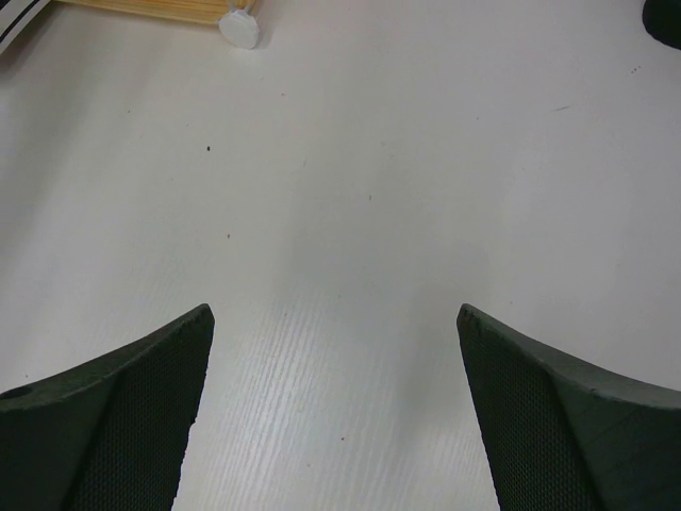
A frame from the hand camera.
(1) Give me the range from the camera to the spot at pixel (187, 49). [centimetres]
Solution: 40.6 cm
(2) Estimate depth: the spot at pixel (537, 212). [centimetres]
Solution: 30.0 cm
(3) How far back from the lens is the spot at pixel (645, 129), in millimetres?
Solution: 303 mm
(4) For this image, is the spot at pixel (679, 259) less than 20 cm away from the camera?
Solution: no
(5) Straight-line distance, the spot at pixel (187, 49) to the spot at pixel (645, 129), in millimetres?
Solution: 404 mm
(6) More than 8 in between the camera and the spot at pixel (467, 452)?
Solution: yes
